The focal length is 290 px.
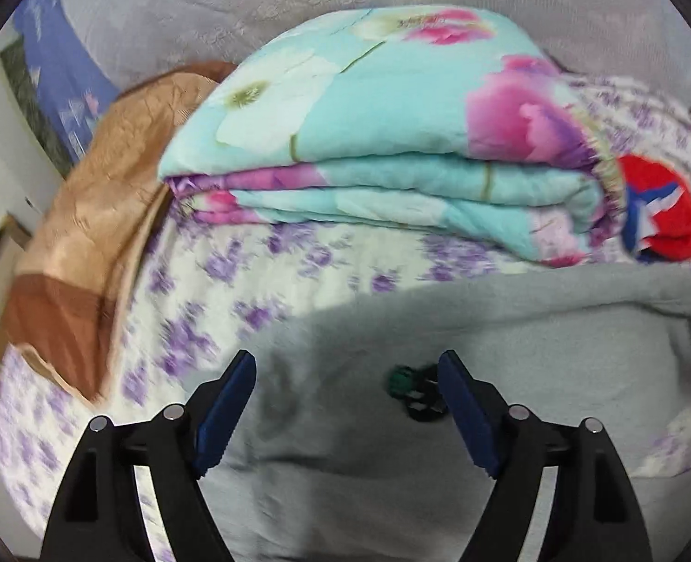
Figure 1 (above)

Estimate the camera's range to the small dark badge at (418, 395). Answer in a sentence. By my estimate, the small dark badge at (418, 395) is 6.7 inches from the camera.
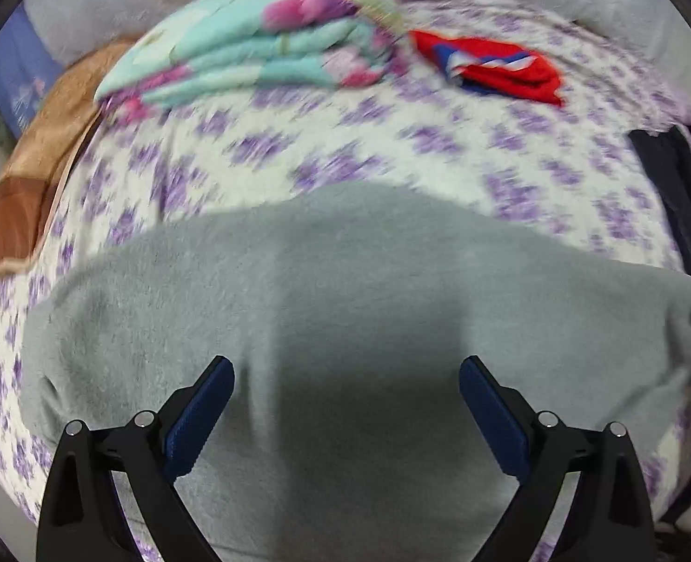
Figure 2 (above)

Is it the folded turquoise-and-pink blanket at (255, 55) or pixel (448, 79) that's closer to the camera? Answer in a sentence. Of pixel (448, 79) and the folded turquoise-and-pink blanket at (255, 55), the one nearer the lens is the folded turquoise-and-pink blanket at (255, 55).
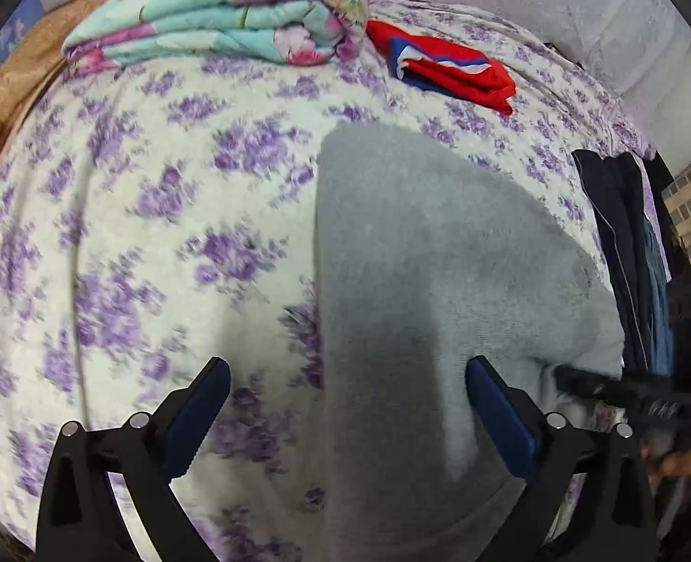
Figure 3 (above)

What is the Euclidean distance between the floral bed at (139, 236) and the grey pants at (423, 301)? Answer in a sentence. The grey pants at (423, 301) lie at a distance from the floral bed at (139, 236) of about 7.3 inches.
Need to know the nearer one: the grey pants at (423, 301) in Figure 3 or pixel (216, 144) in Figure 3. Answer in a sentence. In the comparison between the grey pants at (423, 301) in Figure 3 and pixel (216, 144) in Figure 3, the closer to the camera is the grey pants at (423, 301) in Figure 3.
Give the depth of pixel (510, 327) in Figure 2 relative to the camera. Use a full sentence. The distance from the camera to pixel (510, 327) in Figure 2 comes out to 5.9 inches.
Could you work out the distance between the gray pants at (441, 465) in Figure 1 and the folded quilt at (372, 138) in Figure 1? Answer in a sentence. A string stretched from the gray pants at (441, 465) in Figure 1 to the folded quilt at (372, 138) in Figure 1 would measure 8.6 inches.
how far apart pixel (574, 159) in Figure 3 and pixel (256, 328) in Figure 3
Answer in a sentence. A straight line from pixel (574, 159) in Figure 3 to pixel (256, 328) in Figure 3 would be 24.0 inches long.
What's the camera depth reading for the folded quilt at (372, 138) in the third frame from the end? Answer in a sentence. Relative to the camera, the folded quilt at (372, 138) in the third frame from the end sits at a depth of 7.0 inches.
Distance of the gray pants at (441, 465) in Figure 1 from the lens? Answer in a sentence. Along the camera's viewing axis, the gray pants at (441, 465) in Figure 1 is 5.7 inches out.
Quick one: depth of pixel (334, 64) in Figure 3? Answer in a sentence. The estimated depth of pixel (334, 64) in Figure 3 from the camera is 10.4 inches.
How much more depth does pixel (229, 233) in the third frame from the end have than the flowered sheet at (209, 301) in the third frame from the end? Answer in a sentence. Measured from the camera, pixel (229, 233) in the third frame from the end sits behind the flowered sheet at (209, 301) in the third frame from the end by 1.5 inches.
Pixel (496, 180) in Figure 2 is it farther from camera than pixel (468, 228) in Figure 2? yep
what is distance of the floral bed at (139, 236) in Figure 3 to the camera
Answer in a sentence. The floral bed at (139, 236) in Figure 3 lies at roughly 6.3 inches from the camera.
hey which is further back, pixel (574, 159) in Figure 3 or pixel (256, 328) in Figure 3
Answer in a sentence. Comparing how far pixel (574, 159) in Figure 3 and pixel (256, 328) in Figure 3 are from the camera, the farther is pixel (574, 159) in Figure 3.
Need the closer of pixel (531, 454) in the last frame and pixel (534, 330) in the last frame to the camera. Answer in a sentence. Looking at pixel (531, 454) in the last frame and pixel (534, 330) in the last frame, what sits nearer the lens is pixel (531, 454) in the last frame.
